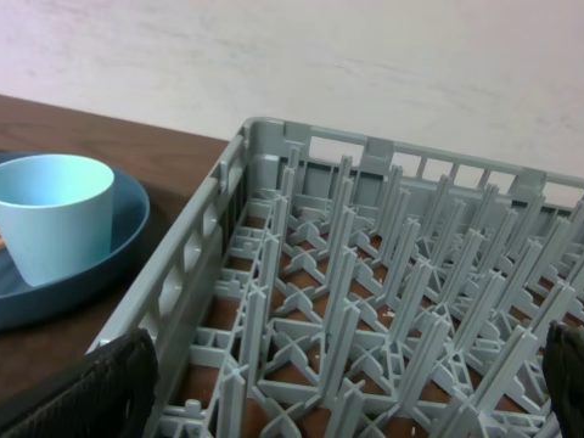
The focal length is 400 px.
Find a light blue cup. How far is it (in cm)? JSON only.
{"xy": [45, 192], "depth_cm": 29.0}
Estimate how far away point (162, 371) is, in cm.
21.8
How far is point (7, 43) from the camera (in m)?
0.546
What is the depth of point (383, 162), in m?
0.451
